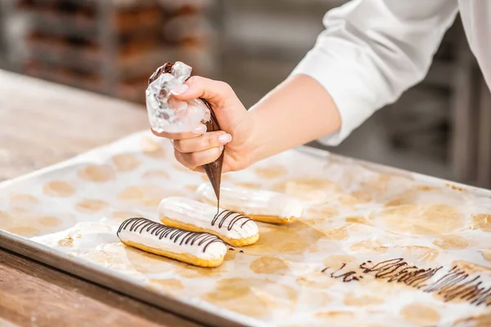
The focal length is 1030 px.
[request] What would the eclair at 173,242 measure tip to tip?
Options: 77 mm | 29 mm | 125 mm | 47 mm
[reply] 125 mm
[request] What would the piping bag at 182,112 measure tip to tip?
Options: 107 mm | 166 mm
[reply] 166 mm
[request] What gripper opening do I need for the piping bag at 182,112?
Options: 96 mm | 67 mm
[reply] 67 mm
[request] How wide should I open the fingers to get around the eclair at 173,242?
Options: 17 mm | 34 mm | 8 mm
[reply] 34 mm
[request] Guess how far the piping bag at 182,112 is from the lens.
Options: 2487 mm | 1147 mm | 529 mm
[reply] 1147 mm
[request] How far apart, point to point, are the piping bag at 182,112 and the eclair at 173,242?
Options: 241 mm | 150 mm | 388 mm | 625 mm
[reply] 150 mm
